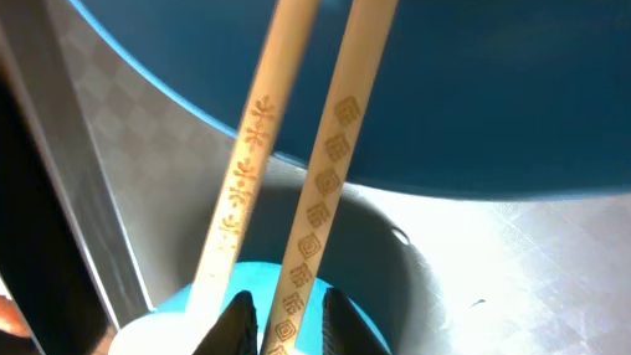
Input: What distance separates the surface at (5, 138) from the camera? Give it in centimeters. Round it.
Output: It's about 17 centimeters away.
Input: Who is nearer to the camera, the surface at (606, 73) or the surface at (271, 220)?
Output: Going with the surface at (606, 73).
Input: What's the straight distance from the surface at (626, 166) over to the surface at (288, 210)? Give it in centimeters. Round it.
Output: Close to 10 centimeters.
Input: how far away is the surface at (626, 166) from the camera in this shot
Give it in centimeters. Round it.
Output: Roughly 7 centimeters from the viewpoint.
Input: How far away from the viewer does the surface at (463, 313) sit? Give it in centimeters. Round it.
Output: The camera is 15 centimeters from the surface at (463, 313).
Input: What's the camera's distance to the surface at (622, 266)? Give it in centimeters. Round it.
Output: Somewhere near 13 centimeters.
Input: Distance of the surface at (288, 210) from the lens? Give it in centimeters. Round it.
Output: It's roughly 15 centimeters from the lens.
